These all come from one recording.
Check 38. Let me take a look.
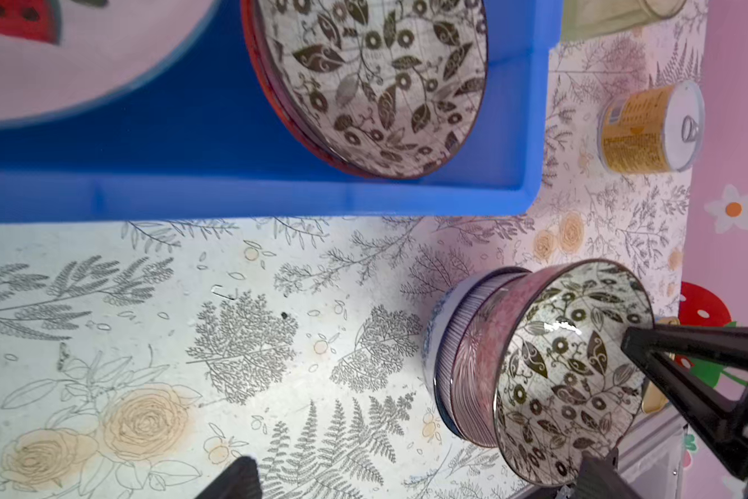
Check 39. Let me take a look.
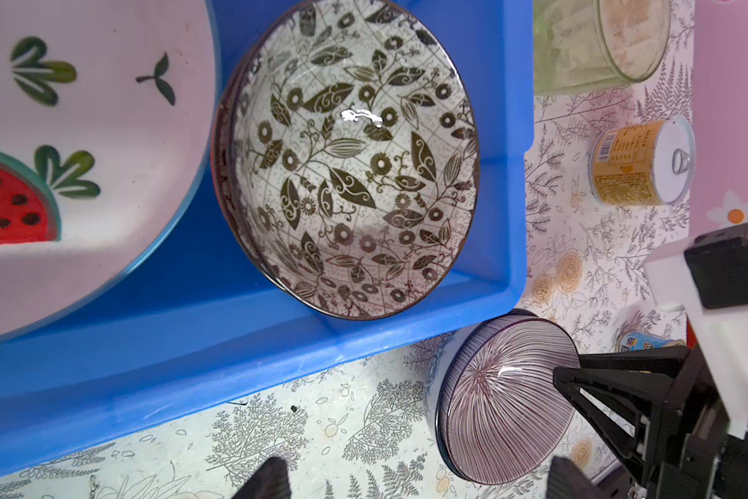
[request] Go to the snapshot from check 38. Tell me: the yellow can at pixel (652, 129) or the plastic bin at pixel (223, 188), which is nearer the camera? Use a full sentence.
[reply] When the yellow can at pixel (652, 129) and the plastic bin at pixel (223, 188) are compared by distance to the camera, the closer is the plastic bin.
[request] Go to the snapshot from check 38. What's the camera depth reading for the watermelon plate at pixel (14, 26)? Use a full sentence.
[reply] The depth at the watermelon plate at pixel (14, 26) is 13.2 cm.
